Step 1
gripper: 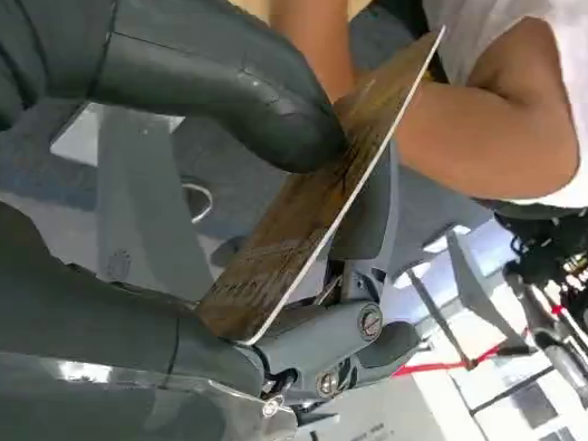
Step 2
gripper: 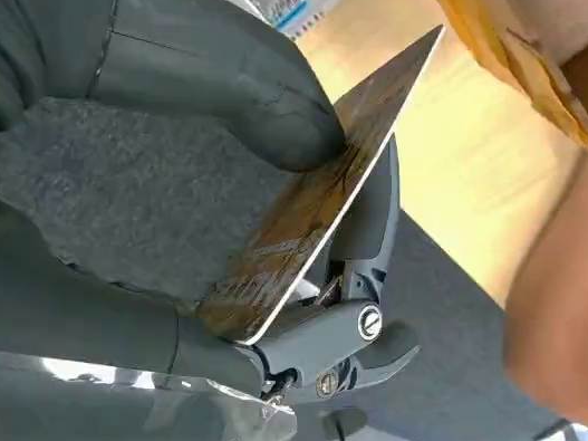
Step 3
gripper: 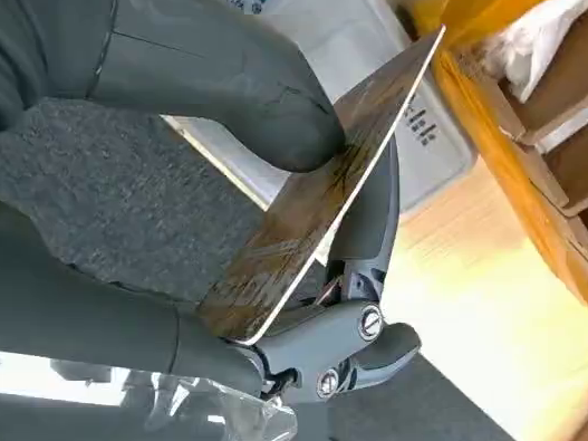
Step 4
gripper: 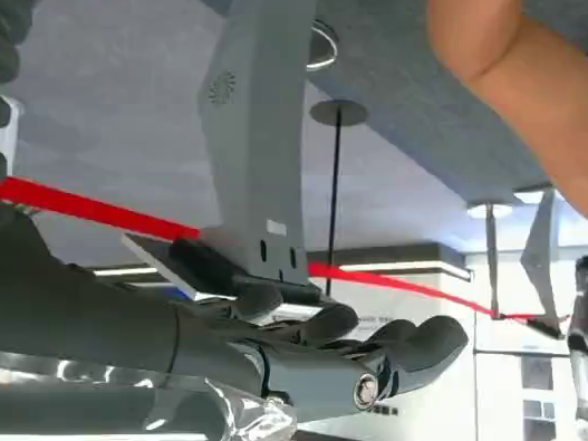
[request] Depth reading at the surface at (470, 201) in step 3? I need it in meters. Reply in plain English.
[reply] 0.25 m from the camera.
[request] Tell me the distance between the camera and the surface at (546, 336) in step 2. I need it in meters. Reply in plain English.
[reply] Around 0.43 m.
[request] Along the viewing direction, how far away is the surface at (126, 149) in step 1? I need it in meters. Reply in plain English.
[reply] The surface at (126, 149) in step 1 sits about 1.31 m away.
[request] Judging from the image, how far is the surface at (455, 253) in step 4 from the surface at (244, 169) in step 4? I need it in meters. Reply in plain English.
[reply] Around 4.12 m, point to point.
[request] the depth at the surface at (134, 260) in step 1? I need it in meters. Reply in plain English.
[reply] Approximately 1.17 m.
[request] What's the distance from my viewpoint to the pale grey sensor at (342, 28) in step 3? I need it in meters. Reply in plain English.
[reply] It's roughly 0.18 m from the lens.
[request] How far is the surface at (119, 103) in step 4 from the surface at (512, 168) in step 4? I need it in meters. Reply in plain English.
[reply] Roughly 2.24 m.
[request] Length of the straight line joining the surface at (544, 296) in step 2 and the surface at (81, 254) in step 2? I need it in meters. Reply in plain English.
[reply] My estimate is 1.15 m.
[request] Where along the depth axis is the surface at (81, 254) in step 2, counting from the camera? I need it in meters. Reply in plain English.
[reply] 1.28 m, roughly.
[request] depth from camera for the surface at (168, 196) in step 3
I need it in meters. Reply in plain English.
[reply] The camera is 1.07 m from the surface at (168, 196) in step 3.
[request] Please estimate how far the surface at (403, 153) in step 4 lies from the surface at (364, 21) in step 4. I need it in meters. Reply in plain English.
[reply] Around 1.20 m.
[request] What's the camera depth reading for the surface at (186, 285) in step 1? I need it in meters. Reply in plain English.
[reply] 1.20 m or so.
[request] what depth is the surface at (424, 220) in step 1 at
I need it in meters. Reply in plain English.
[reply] The camera is 3.16 m from the surface at (424, 220) in step 1.
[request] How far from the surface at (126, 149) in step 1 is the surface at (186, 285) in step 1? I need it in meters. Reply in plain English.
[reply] 0.40 m or so.
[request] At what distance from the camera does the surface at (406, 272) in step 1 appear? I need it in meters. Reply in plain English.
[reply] Approximately 3.81 m.
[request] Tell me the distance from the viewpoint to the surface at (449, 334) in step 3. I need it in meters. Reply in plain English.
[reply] Somewhere near 0.31 m.
